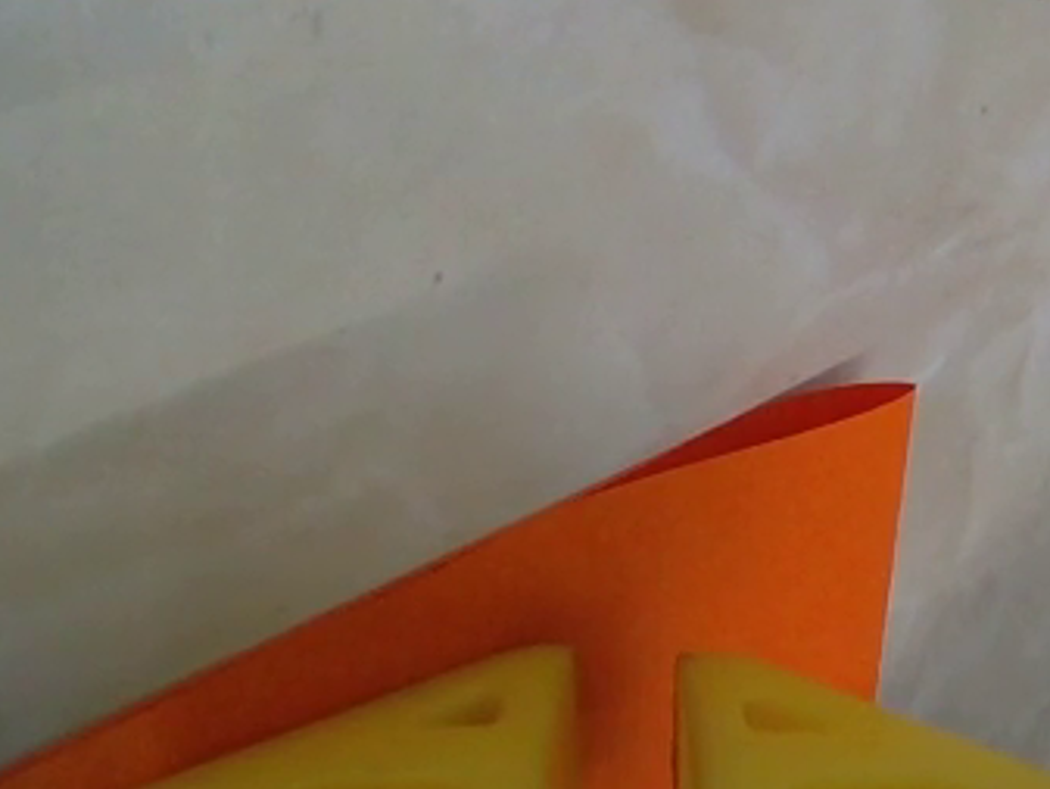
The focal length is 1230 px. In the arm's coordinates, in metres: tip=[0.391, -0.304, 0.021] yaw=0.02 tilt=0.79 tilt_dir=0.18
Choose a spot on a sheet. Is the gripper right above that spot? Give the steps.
Sheet: at (727, 534)
Going straight down, the gripper lands at: (596, 693)
Error right in the image: about 0.014 m
Error up in the image: about 0.009 m
Image right, in the arm's axes = (cos(yaw), sin(yaw)) = (cos(0.02), sin(0.02)) = (1.000, 0.020)
Image up, in the arm's axes = (-sin(yaw), cos(yaw)) = (-0.020, 1.000)
Move = error right * image right + error up * image up = 0.014 * (1.000, 0.020) + 0.009 * (-0.020, 1.000) = (0.014, 0.009) m
Goal = tip + move = (0.391, -0.304) + (0.014, 0.009) = (0.405, -0.295) m
Distance to move = sqrt(0.014^2 + 0.009^2) = 0.017 m
Lined up (within 0.02 m)? 0.017 < 0.02, so yes
